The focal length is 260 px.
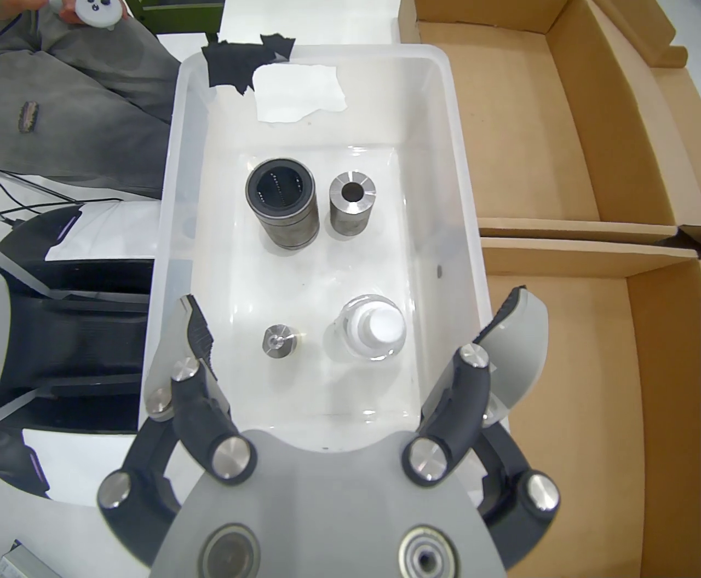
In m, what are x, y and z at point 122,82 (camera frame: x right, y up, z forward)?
(-0.397, 0.356, 0.437)

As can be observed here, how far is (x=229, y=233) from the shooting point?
25.4 cm

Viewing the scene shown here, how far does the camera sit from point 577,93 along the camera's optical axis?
0.909 feet

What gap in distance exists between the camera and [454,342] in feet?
0.58

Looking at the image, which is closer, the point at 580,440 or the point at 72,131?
the point at 580,440

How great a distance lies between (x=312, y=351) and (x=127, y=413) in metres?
0.48

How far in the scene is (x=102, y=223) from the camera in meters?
0.49

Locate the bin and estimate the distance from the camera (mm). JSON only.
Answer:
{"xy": [457, 164], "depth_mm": 166}

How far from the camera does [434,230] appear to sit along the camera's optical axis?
0.670ft

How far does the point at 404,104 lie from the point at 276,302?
21.1 cm

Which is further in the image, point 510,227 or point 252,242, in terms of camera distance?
point 252,242

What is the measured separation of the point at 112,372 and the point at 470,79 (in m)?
0.76

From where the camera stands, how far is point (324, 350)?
23.6 cm

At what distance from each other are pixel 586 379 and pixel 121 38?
82.4 centimetres

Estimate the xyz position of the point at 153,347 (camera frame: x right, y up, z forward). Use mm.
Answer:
(-102, -37, 137)

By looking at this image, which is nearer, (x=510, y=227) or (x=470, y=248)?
(x=470, y=248)

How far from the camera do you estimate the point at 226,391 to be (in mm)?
226

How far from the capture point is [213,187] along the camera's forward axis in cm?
26.2
